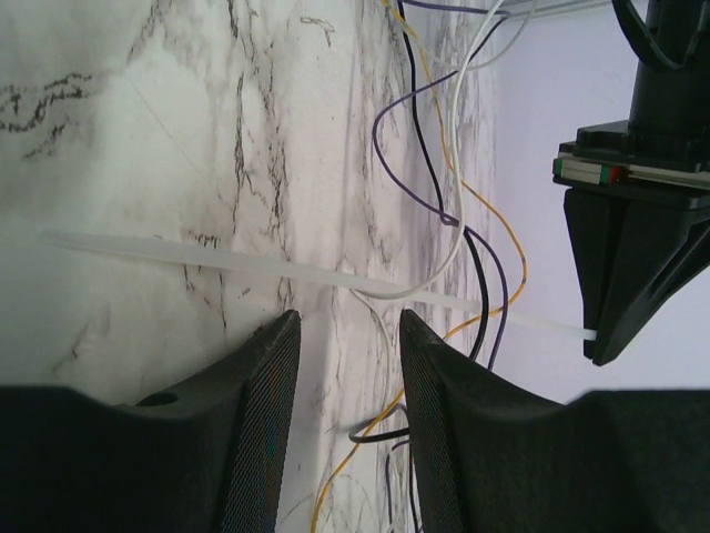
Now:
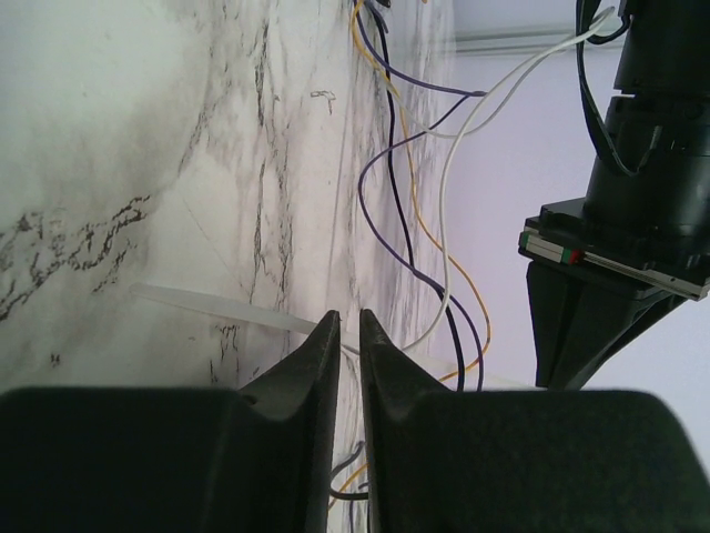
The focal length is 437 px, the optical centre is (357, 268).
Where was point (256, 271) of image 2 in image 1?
[240, 187]
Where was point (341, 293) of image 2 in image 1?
[357, 238]
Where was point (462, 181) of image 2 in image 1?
[513, 153]
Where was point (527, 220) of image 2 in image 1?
[561, 145]
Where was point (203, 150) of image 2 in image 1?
[159, 45]
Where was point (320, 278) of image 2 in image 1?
[327, 215]
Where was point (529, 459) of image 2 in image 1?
on the gripper
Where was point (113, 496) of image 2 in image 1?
on the gripper
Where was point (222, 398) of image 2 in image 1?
on the gripper
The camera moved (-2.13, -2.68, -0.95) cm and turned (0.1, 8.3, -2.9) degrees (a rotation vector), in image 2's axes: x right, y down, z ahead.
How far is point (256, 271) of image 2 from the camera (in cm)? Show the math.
Same point in image 1: (240, 187)
Lens distortion: small
Without the rotation = (240, 187) rotated by (-0.1, -8.3, 2.9) degrees = (174, 176)
Disparity in y = 176 - 271 = -95 px
Pixels from centre = 176 - 268 = -92 px
Depth = (focal length × move down - pixels from centre × move ahead) / disparity = (437 × (-2.68) - (-92) × (-0.95)) / (-95) = (-1171.16 - 87.4) / (-95) = -1258.56 / (-95) = 13.2 cm
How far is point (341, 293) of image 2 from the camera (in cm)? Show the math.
Same point in image 1: (357, 238)
Lens distortion: small
Without the rotation = (357, 238) rotated by (-0.1, -8.3, 2.9) degrees = (295, 237)
Disparity in y = 237 - 293 = -56 px
Pixels from centre = 237 - 268 = -31 px
Depth = (focal length × move down - pixels from centre × move ahead) / disparity = (437 × (-2.68) - (-31) × (-0.95)) / (-56) = (-1171.16 - 29.45) / (-56) = -1200.61 / (-56) = 21.4 cm
